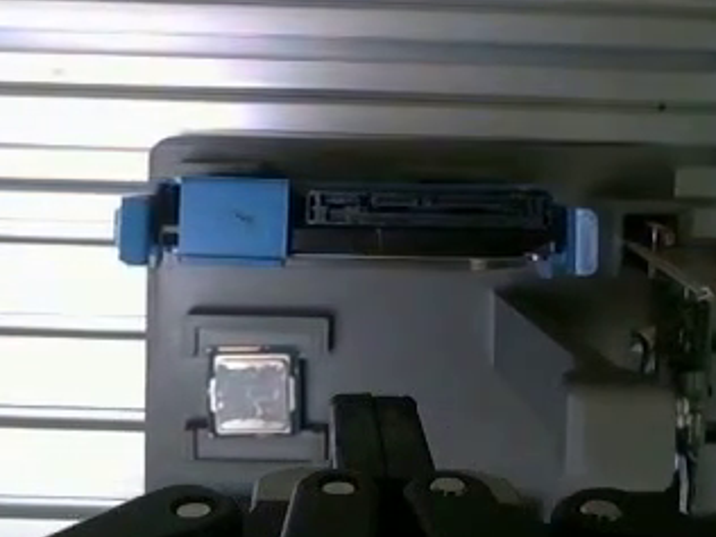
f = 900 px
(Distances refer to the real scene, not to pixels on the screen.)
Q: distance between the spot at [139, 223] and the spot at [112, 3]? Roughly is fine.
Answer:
around 7 inches
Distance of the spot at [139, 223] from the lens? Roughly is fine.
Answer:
around 8 inches
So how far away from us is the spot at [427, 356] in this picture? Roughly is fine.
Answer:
around 15 inches
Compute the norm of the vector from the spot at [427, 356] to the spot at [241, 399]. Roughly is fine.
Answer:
around 3 inches
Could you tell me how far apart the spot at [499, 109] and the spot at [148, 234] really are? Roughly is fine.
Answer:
around 8 inches
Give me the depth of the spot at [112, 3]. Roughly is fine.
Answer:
around 14 inches
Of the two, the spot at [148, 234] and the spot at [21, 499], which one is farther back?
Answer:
the spot at [21, 499]
